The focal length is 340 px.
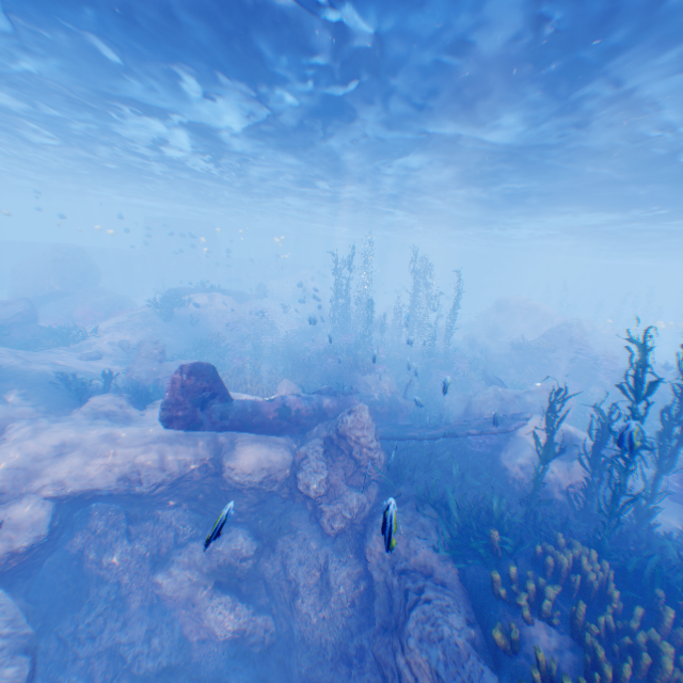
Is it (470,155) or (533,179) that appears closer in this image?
(470,155)

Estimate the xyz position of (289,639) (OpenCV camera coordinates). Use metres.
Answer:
(-1.50, 8.65, 9.90)

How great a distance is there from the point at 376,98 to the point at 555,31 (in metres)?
5.96

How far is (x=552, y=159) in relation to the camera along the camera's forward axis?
16672 mm

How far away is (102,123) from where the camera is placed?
18.3m

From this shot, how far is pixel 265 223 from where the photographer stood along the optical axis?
58.1m

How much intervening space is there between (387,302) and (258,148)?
61086 millimetres

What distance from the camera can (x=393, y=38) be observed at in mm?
9375

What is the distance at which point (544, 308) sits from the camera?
31.3 meters

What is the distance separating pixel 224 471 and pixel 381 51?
1302 cm

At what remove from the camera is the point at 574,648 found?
569 centimetres

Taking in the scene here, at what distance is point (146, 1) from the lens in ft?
29.4

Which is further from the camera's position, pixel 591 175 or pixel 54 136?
pixel 54 136

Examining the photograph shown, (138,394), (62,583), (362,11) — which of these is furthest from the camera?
(138,394)

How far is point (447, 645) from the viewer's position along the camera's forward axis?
600 cm

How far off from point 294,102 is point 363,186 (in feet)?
41.9

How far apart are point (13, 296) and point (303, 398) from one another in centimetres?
2692

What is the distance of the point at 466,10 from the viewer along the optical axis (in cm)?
812

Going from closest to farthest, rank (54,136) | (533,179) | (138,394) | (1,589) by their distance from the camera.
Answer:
(1,589) → (138,394) → (533,179) → (54,136)

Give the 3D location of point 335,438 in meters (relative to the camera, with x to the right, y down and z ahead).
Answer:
(-0.19, 3.07, 10.85)

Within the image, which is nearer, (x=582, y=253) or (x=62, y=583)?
(x=62, y=583)

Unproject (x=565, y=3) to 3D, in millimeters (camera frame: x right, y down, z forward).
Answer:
(5005, -7561, 7645)

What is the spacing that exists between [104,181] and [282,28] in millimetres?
35651
